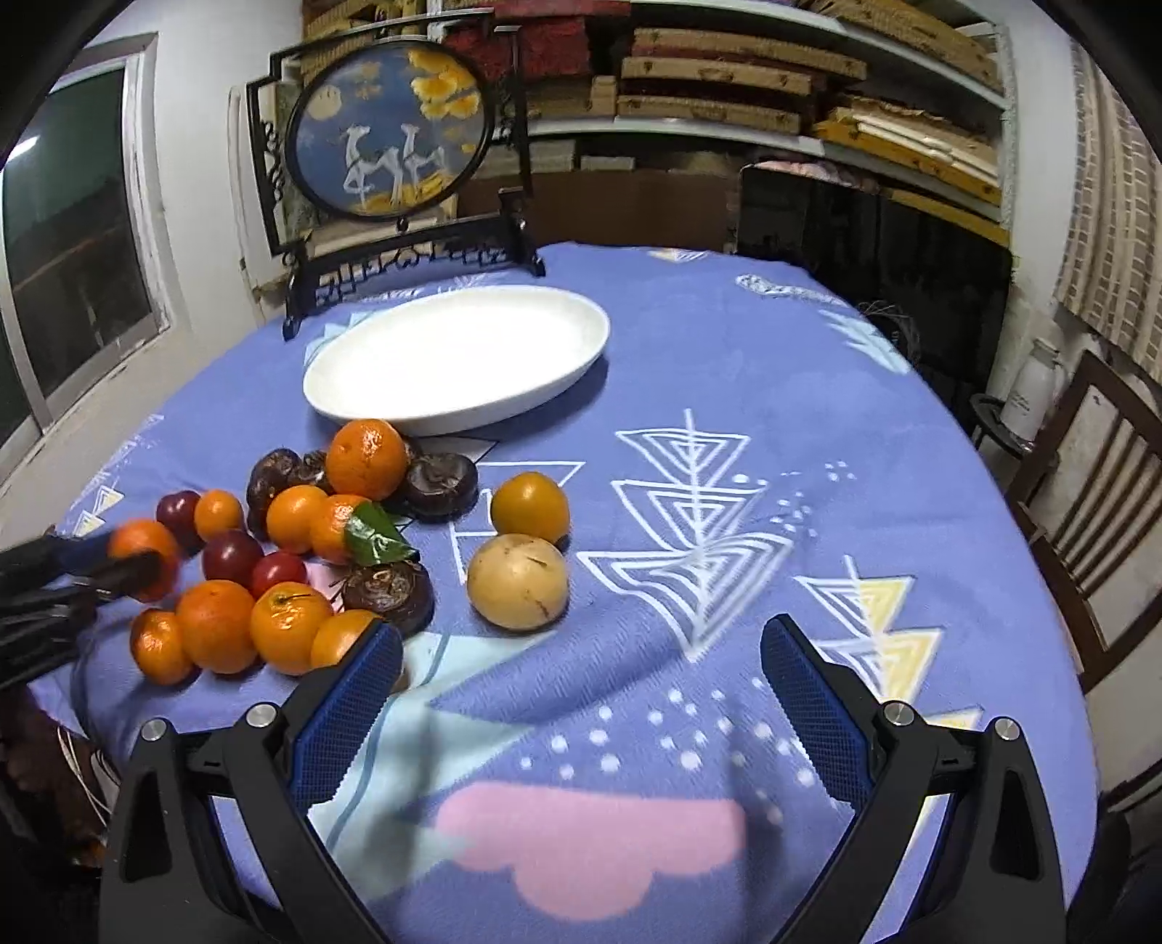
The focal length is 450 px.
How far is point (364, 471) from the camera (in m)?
0.203
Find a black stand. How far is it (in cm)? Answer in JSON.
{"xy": [395, 137], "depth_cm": 43.9}
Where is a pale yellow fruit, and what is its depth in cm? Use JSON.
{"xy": [518, 580], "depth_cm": 17.0}
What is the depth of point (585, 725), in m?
0.148
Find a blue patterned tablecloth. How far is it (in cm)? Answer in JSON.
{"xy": [726, 406], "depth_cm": 30.8}
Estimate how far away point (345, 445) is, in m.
0.206
